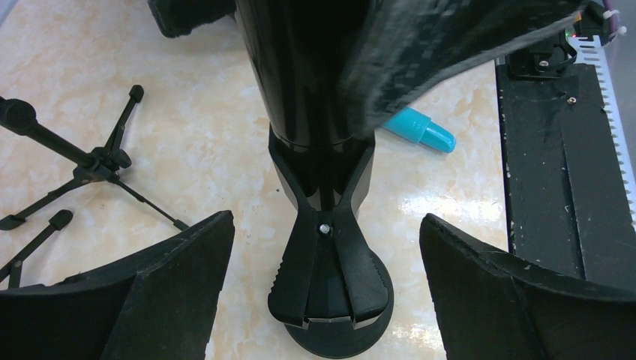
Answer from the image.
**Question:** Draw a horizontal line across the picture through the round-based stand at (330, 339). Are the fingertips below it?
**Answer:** no

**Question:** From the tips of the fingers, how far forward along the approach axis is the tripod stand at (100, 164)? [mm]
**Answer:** 145 mm

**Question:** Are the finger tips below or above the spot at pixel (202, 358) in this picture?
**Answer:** above

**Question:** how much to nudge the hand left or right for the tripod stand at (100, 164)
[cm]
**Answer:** left: 23.1 cm

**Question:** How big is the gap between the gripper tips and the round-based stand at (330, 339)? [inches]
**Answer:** 7.5 in

